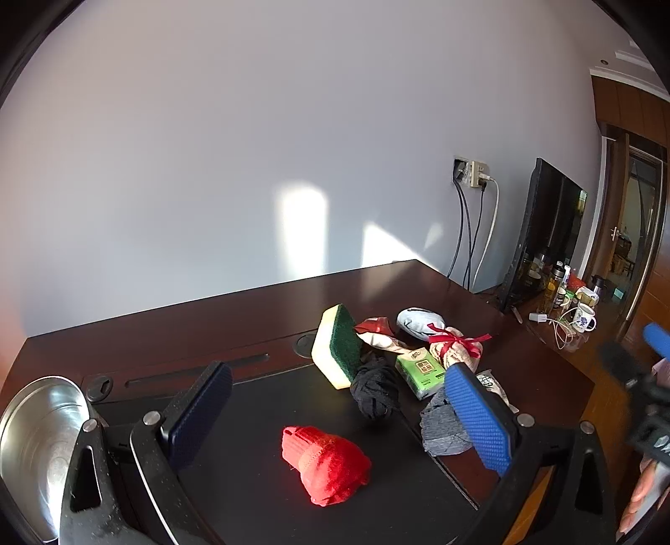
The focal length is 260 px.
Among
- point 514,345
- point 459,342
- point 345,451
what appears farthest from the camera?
point 514,345

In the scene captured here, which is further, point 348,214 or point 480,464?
point 348,214

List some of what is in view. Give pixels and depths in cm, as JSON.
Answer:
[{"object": "dark wood desk", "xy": [260, 302], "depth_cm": 50.1}, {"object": "black mat", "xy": [260, 482], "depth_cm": 19.6}]

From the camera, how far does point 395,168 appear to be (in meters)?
0.567

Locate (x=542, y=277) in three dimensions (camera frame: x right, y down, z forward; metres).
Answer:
(1.008, -0.049, 0.964)

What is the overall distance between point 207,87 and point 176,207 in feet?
0.783

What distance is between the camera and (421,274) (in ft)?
2.083

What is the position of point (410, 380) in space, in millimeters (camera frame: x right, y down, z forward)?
(95, 120, 308)

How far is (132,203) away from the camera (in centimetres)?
35.3

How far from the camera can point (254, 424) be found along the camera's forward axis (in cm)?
26.2

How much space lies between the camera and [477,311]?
484 millimetres

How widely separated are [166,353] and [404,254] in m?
0.620

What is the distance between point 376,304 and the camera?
19.88 inches

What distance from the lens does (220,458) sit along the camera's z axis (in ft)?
0.703

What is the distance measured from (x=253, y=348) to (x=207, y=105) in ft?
1.456

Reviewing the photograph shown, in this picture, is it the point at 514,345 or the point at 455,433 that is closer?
the point at 455,433

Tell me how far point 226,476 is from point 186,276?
0.402 m

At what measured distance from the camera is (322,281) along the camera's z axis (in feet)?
1.936
